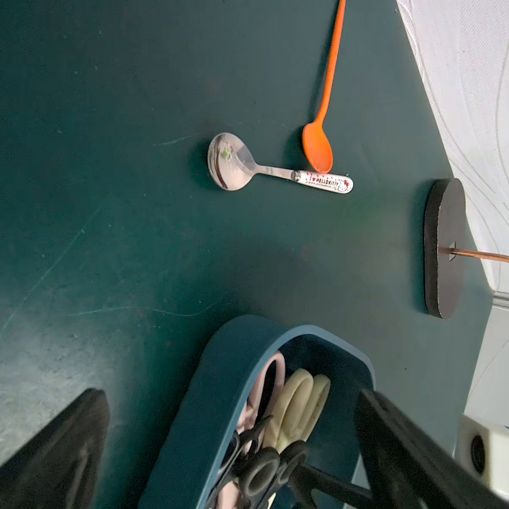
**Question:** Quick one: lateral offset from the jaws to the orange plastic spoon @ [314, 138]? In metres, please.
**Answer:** 0.072 metres to the right.

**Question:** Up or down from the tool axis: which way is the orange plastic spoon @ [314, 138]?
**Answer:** Up.

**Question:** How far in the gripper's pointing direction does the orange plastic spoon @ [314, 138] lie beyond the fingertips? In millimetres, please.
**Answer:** 202 millimetres.

